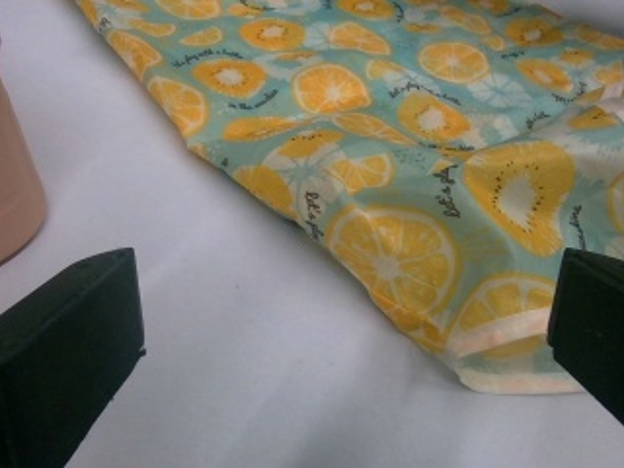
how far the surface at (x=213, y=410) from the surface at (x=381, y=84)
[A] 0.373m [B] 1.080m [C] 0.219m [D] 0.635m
[C] 0.219m
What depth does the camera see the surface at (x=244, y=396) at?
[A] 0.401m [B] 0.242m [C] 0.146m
[C] 0.146m
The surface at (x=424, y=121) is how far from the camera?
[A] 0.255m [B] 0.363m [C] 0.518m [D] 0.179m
[A] 0.255m
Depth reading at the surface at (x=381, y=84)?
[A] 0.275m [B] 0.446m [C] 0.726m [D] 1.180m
[A] 0.275m
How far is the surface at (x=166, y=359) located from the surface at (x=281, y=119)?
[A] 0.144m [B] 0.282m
[A] 0.144m
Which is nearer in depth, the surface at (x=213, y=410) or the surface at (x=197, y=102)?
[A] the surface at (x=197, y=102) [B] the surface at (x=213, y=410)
[B] the surface at (x=213, y=410)
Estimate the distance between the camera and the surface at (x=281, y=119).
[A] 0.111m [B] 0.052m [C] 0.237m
[C] 0.237m
